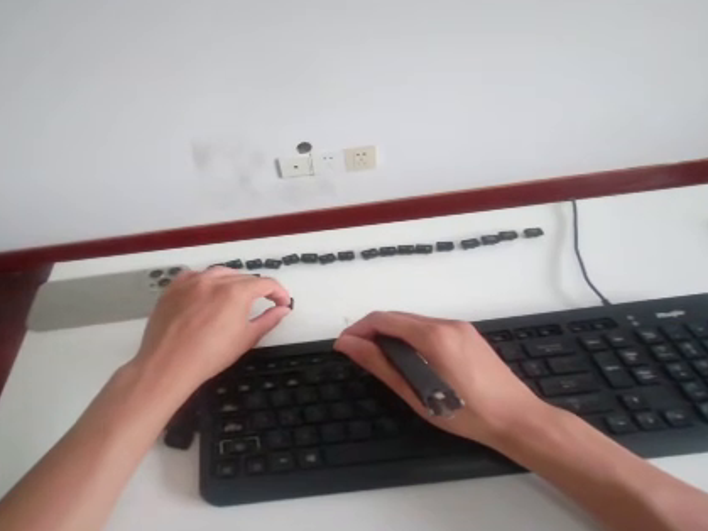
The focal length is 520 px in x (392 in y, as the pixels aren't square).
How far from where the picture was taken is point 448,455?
0.368 meters

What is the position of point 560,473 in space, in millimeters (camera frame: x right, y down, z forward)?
(113, 154, 313)

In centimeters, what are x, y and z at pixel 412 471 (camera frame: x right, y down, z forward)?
(3.7, 18.2, 36.2)

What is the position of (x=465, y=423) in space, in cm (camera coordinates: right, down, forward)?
(6.5, 12.6, 32.9)

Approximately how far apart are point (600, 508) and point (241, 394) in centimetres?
24.6

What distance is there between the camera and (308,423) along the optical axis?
380mm

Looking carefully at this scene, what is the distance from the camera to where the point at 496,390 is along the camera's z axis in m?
0.337

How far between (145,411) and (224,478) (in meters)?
0.088

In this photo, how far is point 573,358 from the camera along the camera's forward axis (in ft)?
1.374

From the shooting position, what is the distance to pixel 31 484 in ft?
0.965

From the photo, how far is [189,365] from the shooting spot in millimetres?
359

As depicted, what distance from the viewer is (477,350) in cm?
35.7

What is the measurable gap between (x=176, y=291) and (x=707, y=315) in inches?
16.37

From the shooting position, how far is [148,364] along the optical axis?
1.149 ft

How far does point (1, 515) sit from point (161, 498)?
0.330 ft

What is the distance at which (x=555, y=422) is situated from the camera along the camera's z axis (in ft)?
1.090
